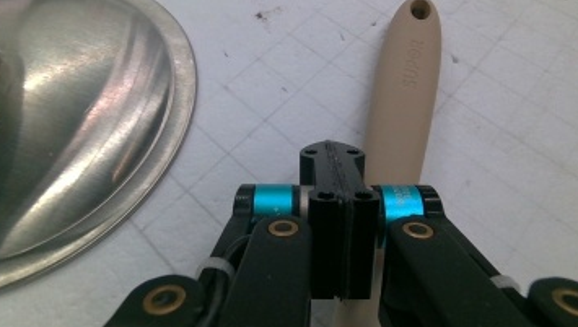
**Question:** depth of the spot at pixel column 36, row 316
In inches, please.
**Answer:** 4.2

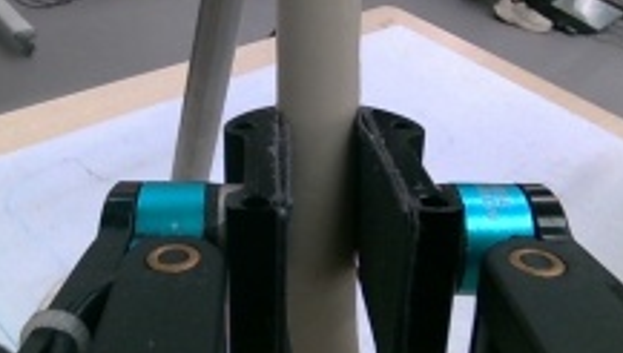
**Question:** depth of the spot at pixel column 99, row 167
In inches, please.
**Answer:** 18.8

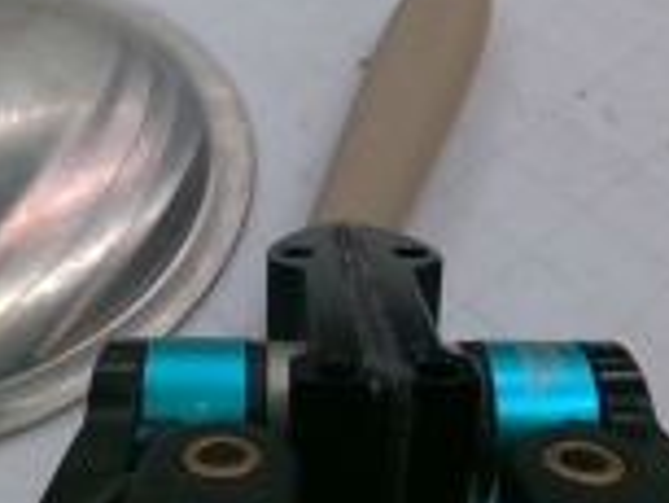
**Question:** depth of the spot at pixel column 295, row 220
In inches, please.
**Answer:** 8.0

